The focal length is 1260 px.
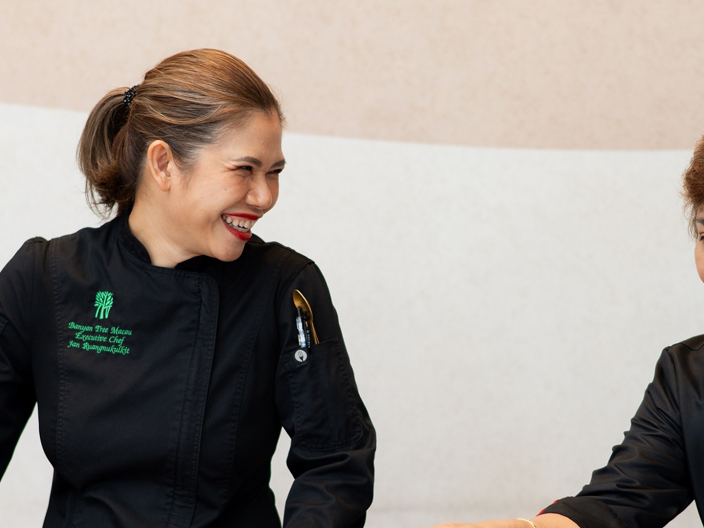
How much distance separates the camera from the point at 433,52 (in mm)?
2839

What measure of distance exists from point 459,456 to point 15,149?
3.94 ft

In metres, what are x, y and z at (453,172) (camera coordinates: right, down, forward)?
(0.23, -0.21, 2.85)

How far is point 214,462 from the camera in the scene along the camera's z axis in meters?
2.02

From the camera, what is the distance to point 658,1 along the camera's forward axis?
2817 mm

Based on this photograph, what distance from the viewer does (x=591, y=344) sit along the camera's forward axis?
9.35ft

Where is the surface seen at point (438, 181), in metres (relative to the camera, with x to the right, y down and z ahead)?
(0.20, -0.19, 2.85)

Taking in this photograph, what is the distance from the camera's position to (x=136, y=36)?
283 centimetres

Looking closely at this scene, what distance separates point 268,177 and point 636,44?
3.74 ft

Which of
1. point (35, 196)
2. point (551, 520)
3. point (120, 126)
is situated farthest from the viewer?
point (35, 196)

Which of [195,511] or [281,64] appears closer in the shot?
[195,511]

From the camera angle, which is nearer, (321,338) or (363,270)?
(321,338)

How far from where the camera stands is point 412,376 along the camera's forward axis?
2.86 meters

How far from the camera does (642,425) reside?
6.66 feet

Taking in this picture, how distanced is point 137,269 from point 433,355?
3.18 feet

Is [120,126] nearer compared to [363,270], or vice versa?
[120,126]

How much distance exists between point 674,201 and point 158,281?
51.9 inches

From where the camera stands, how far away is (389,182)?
2.85 m

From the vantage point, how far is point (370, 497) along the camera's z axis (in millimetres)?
2034

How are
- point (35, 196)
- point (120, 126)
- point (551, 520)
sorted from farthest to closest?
1. point (35, 196)
2. point (120, 126)
3. point (551, 520)

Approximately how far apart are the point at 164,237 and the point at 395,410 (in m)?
0.95

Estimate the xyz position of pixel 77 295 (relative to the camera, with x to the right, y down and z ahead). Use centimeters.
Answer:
(-44, 5, 206)

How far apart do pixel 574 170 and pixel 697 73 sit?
1.15 ft
